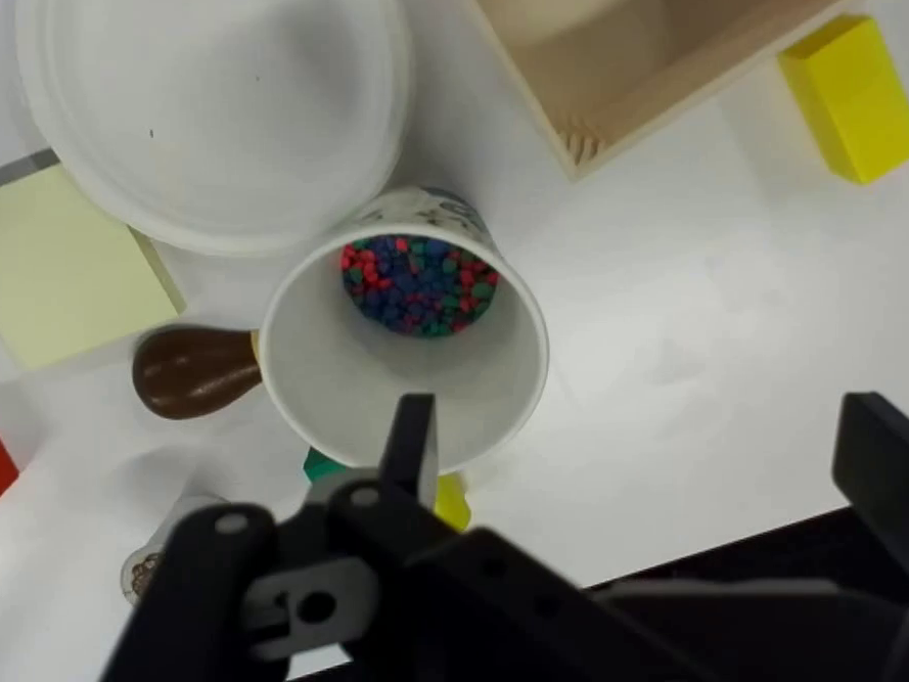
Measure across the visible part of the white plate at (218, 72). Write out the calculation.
True span: about 14.4 cm
Edge pixels: (28, 100), (410, 100)
Span in the image = 410 - 28 = 382 px
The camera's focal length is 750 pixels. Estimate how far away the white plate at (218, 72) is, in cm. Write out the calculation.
Distance = focal length * true span / span in the image = 750 * 14.4 / 382 = 28.3 cm
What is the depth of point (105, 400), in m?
0.356
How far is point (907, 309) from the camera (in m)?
0.353
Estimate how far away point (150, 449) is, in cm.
36.9
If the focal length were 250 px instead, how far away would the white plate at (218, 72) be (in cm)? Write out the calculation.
Distance = focal length * true span / span in the image = 250 * 14.4 / 382 = 9.4 cm
